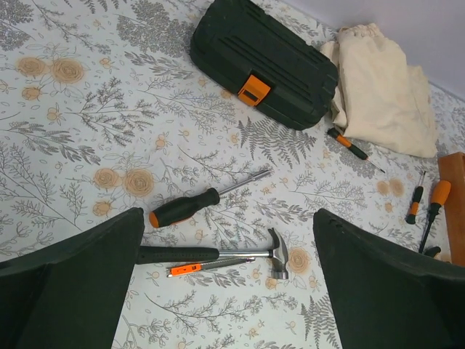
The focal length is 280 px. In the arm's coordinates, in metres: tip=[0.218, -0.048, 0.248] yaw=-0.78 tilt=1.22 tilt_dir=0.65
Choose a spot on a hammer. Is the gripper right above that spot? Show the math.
Hammer: pixel (150, 254)
Spot straight below the gripper: (162, 246)
Offset right in the image ≈ -0.013 m
Offset up in the image ≈ -0.011 m
Image right, in the arm's axes = (cos(yaw), sin(yaw)) = (cos(-0.78), sin(-0.78)) = (0.711, -0.703)
Image up, in the arm's axes = (-sin(yaw), cos(yaw)) = (0.703, 0.711)
Move = offset right * image right + offset up * image up = -0.013 * (0.711, -0.703) + (-0.011) * (0.703, 0.711) = (-0.017, 0.001) m
Goal = tip + move = (0.218, -0.048) + (-0.017, 0.001) = (0.201, -0.047) m
Distance to move = sqrt((-0.017)^2 + 0.001^2) = 0.017 m
Lined up (within 0.02 m)? 0.017 < 0.02, so yes
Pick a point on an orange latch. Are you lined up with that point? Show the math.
Orange latch: pixel (254, 90)
Spot straight below the gripper: (162, 246)
Offset right in the image ≈ 0.117 m
Offset up in the image ≈ 0.235 m
Image right, in the arm's axes = (cos(yaw), sin(yaw)) = (cos(-0.78), sin(-0.78)) = (0.711, -0.703)
Image up, in the arm's axes = (-sin(yaw), cos(yaw)) = (0.703, 0.711)
Move = offset right * image right + offset up * image up = 0.117 * (0.711, -0.703) + 0.235 * (0.703, 0.711) = (0.248, 0.085) m
Goal = tip + move = (0.218, -0.048) + (0.248, 0.085) = (0.466, 0.037) m
Distance to move = sqrt(0.248^2 + 0.085^2) = 0.262 m
Lined up (within 0.02 m)? 0.262 >= 0.02, so no
